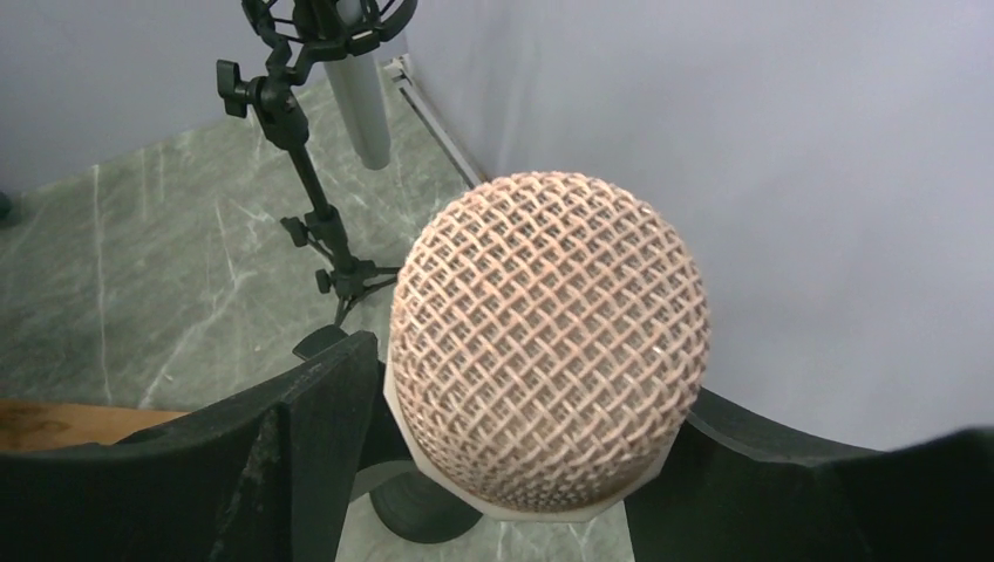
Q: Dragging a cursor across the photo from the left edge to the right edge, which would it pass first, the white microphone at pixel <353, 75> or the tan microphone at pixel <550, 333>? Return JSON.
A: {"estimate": "the white microphone"}
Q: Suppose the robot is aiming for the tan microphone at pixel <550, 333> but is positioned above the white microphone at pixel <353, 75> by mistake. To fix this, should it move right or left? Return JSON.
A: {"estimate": "right"}
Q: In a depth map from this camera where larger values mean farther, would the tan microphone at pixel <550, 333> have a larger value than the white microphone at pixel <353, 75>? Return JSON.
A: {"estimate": "no"}
